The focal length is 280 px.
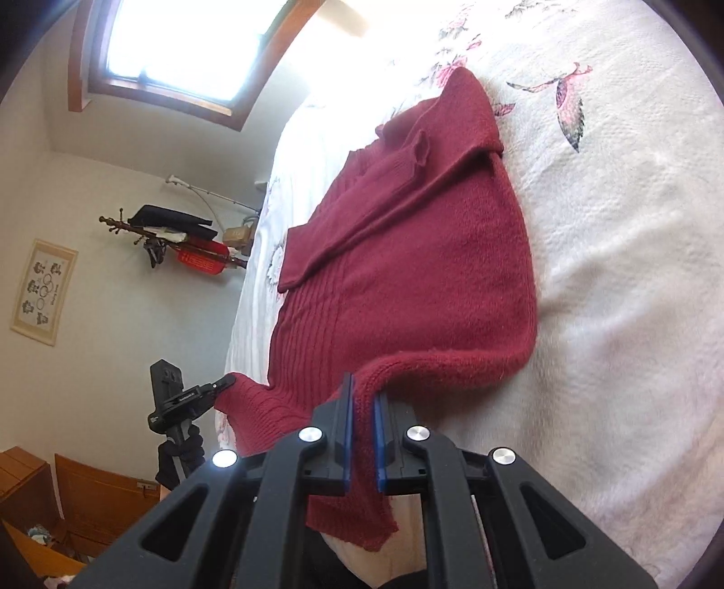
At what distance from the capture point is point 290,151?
106.0 cm

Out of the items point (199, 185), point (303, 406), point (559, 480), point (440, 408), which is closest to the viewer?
point (559, 480)

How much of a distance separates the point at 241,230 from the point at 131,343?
59.82 inches

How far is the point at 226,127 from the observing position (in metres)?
1.77

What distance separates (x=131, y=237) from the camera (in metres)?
1.78

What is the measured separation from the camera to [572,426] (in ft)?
0.40

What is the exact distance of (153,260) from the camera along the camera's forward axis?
1896mm

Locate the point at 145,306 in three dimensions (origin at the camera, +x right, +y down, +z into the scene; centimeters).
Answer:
(-192.1, -2.6, 189.7)

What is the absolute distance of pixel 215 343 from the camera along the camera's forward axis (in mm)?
2335

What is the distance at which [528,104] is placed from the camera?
0.18 m

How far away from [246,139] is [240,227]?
912mm

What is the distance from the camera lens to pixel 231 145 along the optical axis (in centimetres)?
197.6

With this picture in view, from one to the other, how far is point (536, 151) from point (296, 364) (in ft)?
1.36

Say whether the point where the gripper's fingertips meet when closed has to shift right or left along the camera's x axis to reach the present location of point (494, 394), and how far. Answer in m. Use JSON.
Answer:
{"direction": "right", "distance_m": 0.088}

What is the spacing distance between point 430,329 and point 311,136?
0.98m

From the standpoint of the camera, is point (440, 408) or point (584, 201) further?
point (440, 408)

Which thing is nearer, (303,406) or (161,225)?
(303,406)

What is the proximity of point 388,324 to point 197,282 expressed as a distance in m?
2.52

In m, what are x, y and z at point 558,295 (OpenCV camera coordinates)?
(0.124, -0.009, 0.145)

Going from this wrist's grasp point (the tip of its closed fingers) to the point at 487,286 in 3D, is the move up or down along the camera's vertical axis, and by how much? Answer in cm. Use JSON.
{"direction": "up", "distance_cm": 5.3}

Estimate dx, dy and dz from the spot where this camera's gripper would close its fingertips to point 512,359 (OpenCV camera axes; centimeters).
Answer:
(8.9, -0.6, 1.9)

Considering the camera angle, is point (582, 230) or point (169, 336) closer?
point (582, 230)

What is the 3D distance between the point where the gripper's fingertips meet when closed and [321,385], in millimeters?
228

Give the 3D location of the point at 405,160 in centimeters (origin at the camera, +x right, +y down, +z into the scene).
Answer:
(5.6, -19.5, 32.6)

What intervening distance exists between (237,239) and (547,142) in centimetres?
270.8

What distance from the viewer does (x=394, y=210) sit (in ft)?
1.04

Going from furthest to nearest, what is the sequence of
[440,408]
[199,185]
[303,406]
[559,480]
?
[199,185], [303,406], [440,408], [559,480]
